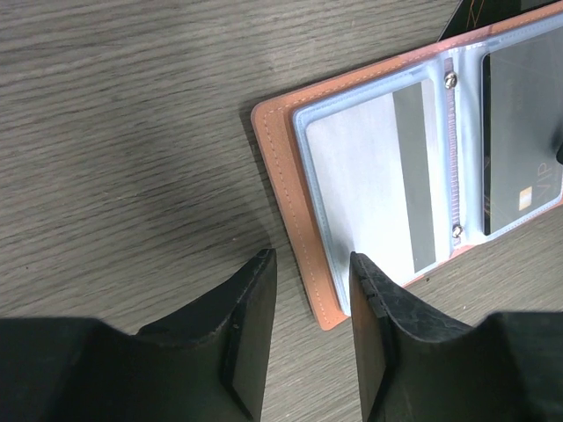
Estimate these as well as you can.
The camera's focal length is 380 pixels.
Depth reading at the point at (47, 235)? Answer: 0.122 m
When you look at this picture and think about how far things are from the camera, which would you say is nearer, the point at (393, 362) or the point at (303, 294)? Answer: the point at (393, 362)
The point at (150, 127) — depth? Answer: 0.120 m
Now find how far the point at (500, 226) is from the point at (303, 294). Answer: 0.104 m
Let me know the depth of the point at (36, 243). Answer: 0.122 m
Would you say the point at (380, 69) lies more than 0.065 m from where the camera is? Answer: yes
